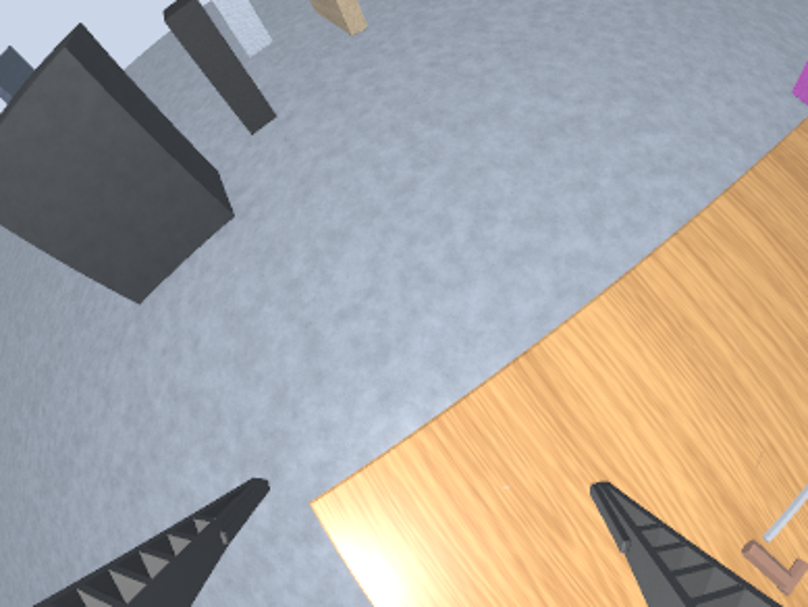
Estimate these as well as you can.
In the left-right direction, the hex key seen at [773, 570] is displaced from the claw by 15 centimetres to the right.
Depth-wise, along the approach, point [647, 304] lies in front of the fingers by 8 centimetres.
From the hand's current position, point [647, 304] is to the right.
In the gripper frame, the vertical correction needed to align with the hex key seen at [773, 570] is 6 centimetres down.
